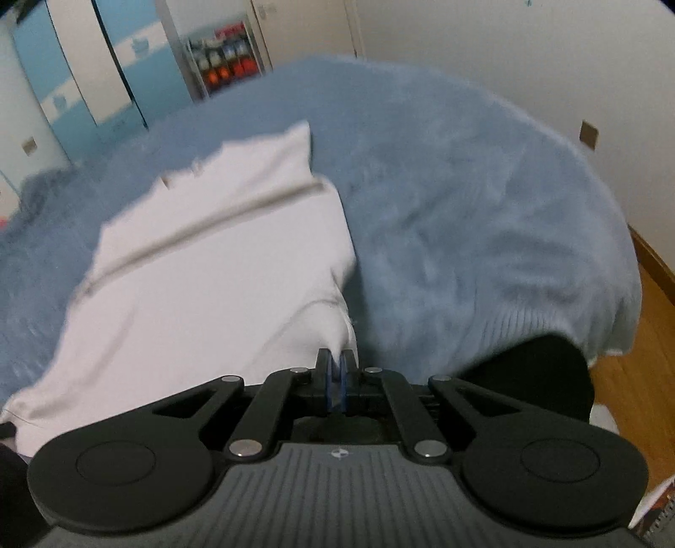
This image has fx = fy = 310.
Please compare pixel x=269, y=101 and pixel x=458, y=230 and say which is nearer to the camera.
pixel x=458, y=230
Verify: pixel x=198, y=94 has smaller depth from the camera than pixel x=399, y=136. Return a boolean.
false
Verify: pixel x=130, y=175 has smaller depth from the camera than pixel x=292, y=30. Return a boolean.
true
So how far away from us is pixel x=204, y=71 in this picture? Report lengths in cm.
about 191.1 centimetres
For the log: distance between pixel x=130, y=175 and pixel x=204, y=71? Report lengths in cm.
about 176.8 centimetres
Distance between pixel x=269, y=101 and pixel x=399, y=136 please
Report lengths in cm.
about 59.2 centimetres
Tell me how far it is between pixel x=458, y=230 and pixel x=198, y=94. Report lengths in cm.
about 252.6 centimetres
